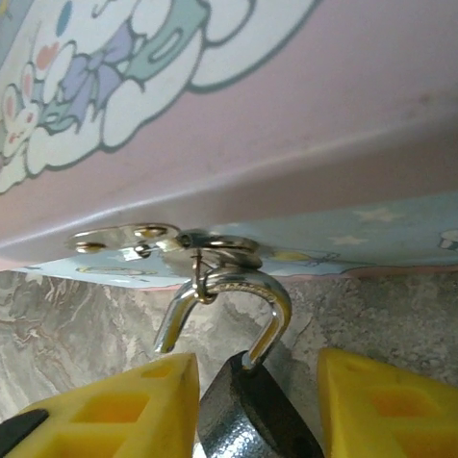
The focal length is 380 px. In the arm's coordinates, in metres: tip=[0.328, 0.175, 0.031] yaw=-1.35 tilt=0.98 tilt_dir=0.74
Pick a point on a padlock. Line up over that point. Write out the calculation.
Padlock: pixel (253, 419)
Spot straight below the gripper: (258, 369)
Gap right in the picture ≈ 0.003 m
Gap up in the picture ≈ -0.011 m
Picture right, in the arm's axes = (cos(yaw), sin(yaw)) = (cos(-1.35), sin(-1.35)) = (0.219, -0.976)
Picture up, in the arm's axes = (-sin(yaw), cos(yaw)) = (0.976, 0.219)
Move = gap right × picture right + gap up × picture up = 0.003 × (0.219, -0.976) + (-0.011) × (0.976, 0.219) = (-0.010, -0.005) m
Goal = tip + move = (0.328, 0.175) + (-0.010, -0.005) = (0.318, 0.170) m
Distance to move = √((-0.010)² + (-0.005)²) = 0.011 m
Already lined up (within 0.02 m)? 0.011 < 0.02, so yes
